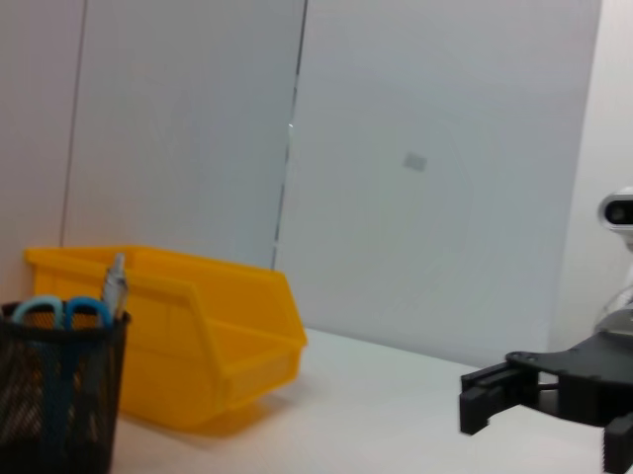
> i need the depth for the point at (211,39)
Roughly 70.8 cm from the viewpoint.
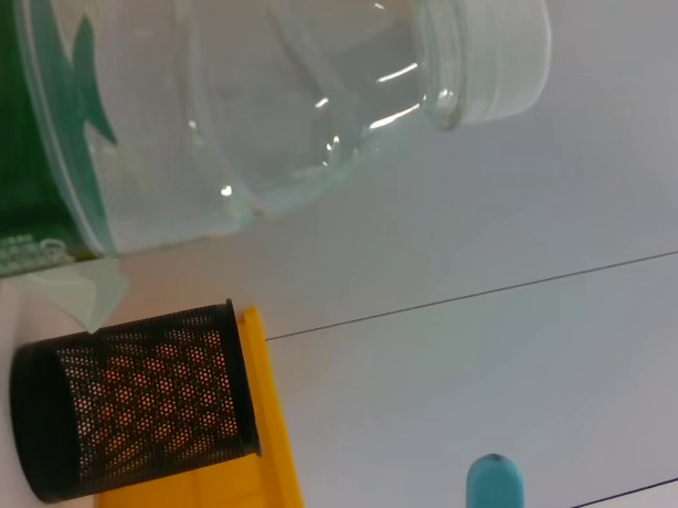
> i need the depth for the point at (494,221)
Roughly 53.1 cm from the viewpoint.
